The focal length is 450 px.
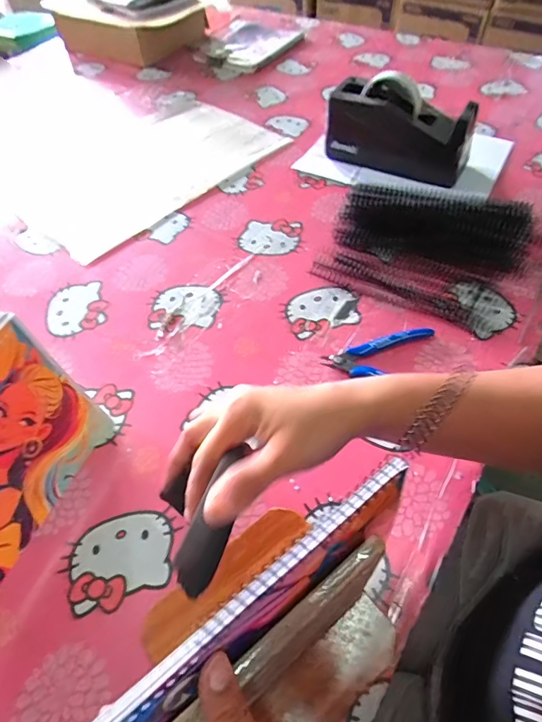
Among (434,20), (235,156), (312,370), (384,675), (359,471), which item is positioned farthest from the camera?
(434,20)

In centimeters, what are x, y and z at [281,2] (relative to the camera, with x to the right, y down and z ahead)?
(4.3, -152.4, 191.9)

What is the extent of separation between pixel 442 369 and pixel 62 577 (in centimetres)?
39.7

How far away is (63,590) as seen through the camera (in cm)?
35.6

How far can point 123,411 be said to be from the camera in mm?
450

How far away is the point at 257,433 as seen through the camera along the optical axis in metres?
0.26

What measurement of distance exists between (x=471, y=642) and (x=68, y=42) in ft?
4.25

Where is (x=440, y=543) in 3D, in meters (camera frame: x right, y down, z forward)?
(0.136, 0.148, 0.364)

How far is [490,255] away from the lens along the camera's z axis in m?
0.53

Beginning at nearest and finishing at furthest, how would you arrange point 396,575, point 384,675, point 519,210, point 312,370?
point 384,675 < point 396,575 < point 312,370 < point 519,210

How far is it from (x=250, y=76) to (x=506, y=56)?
0.48 metres

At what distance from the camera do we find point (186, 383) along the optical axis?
46.8 cm

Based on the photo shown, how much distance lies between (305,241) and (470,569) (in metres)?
0.41

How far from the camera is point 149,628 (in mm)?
337

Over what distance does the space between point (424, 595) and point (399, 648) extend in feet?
0.14

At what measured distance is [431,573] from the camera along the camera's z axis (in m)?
0.35

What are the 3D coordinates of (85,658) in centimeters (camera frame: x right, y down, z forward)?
(-13.5, 21.6, 32.8)

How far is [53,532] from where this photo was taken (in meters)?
0.38

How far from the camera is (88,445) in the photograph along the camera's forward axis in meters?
0.42

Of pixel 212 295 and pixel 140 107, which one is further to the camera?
pixel 140 107

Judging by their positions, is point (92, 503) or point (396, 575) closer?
point (396, 575)

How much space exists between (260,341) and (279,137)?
1.449ft

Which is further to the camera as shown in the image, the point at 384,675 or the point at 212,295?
the point at 212,295
